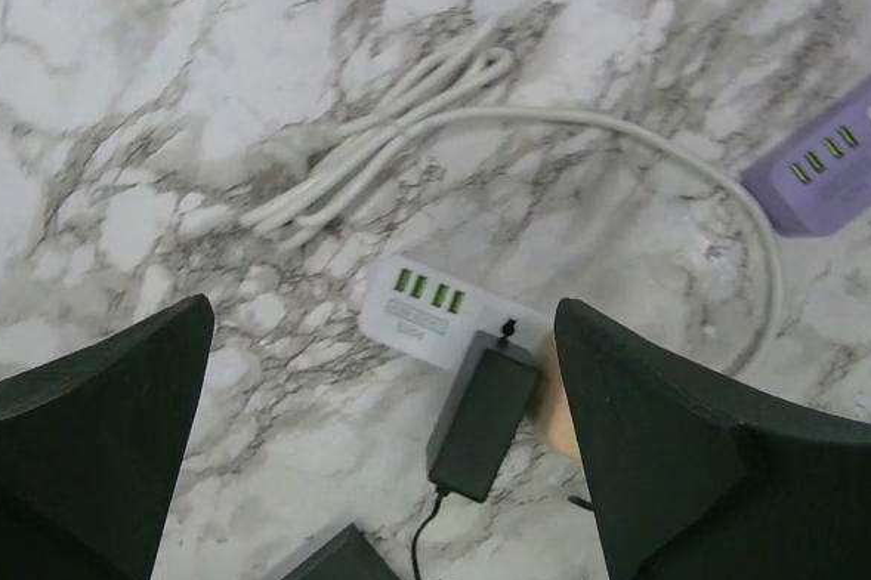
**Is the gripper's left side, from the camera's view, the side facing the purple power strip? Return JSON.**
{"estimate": "no"}

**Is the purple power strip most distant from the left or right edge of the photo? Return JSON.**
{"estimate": "left"}

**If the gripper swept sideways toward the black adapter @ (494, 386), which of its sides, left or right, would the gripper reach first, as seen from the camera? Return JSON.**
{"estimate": "left"}

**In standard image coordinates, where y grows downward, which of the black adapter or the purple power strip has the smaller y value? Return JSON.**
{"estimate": "the purple power strip"}

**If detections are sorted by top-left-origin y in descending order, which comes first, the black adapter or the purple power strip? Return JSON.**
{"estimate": "the black adapter"}

